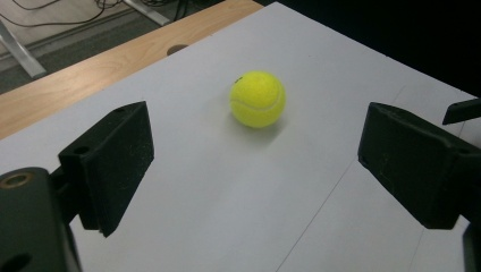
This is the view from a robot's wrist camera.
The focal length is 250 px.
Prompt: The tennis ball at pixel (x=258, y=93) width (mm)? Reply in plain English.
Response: Something like 61 mm.

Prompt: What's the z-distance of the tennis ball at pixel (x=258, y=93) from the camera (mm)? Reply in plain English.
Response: It's roughly 261 mm from the lens.

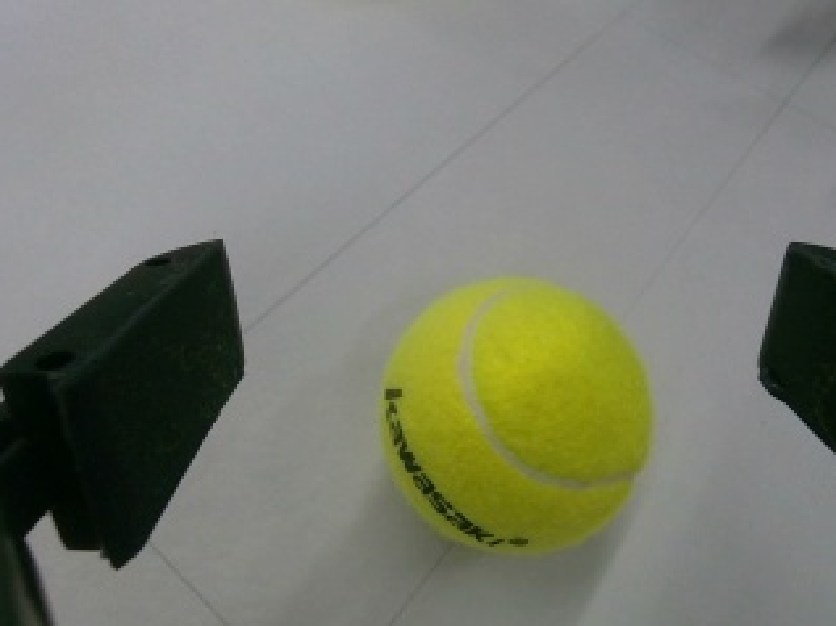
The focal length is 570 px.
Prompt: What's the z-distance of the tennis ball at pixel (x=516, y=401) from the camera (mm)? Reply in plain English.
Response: It's roughly 112 mm from the lens.

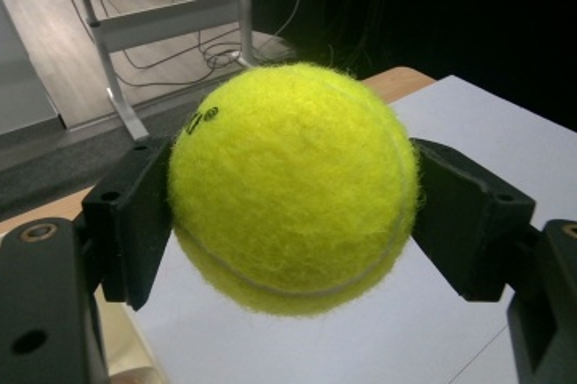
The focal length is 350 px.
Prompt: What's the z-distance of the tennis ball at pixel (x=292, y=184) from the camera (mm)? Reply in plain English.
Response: It's roughly 83 mm from the lens.

